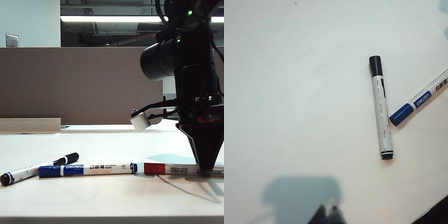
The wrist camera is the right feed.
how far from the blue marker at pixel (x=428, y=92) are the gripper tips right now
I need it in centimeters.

Measured from the fingertips, the blue marker at pixel (x=428, y=92) is 29.0 cm away.

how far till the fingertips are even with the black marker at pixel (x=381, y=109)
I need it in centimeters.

Moving straight along its axis, the tool tip reaches the level of the black marker at pixel (x=381, y=109) after 24.3 cm.

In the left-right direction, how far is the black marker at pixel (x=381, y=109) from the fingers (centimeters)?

Centering the tool tip on the black marker at pixel (x=381, y=109) calls for a sideways translation of 4.3 cm right.

